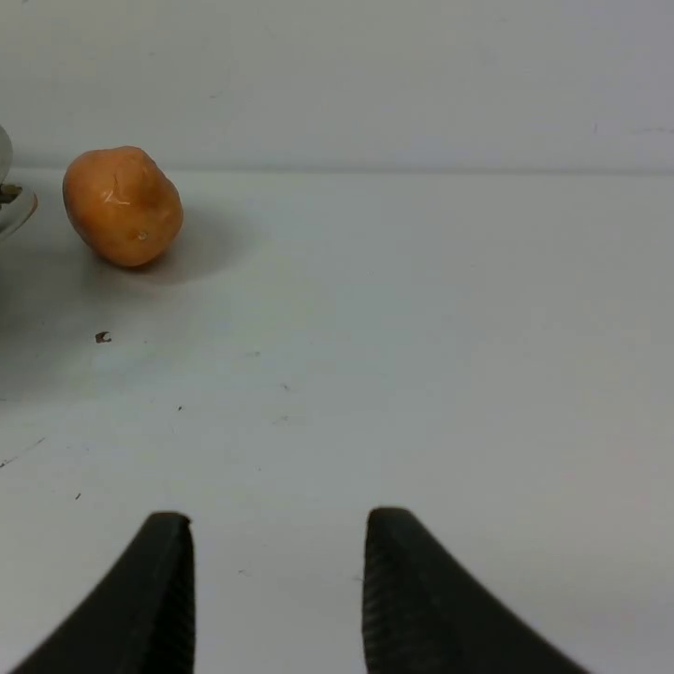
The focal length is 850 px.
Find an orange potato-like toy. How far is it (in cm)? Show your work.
Location: (124, 212)
Edge pixels: (80, 155), (162, 253)
Apparent size = sqrt((162 - 80)**2 + (253 - 155)**2) = 128 px
Physical size ~ 7.0 cm
Distance = focal length * physical size / apparent size = 850 * 7.0 / 128 = 46.5 cm
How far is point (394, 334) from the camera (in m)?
0.419
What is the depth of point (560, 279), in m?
0.450
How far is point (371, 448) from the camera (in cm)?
35.4
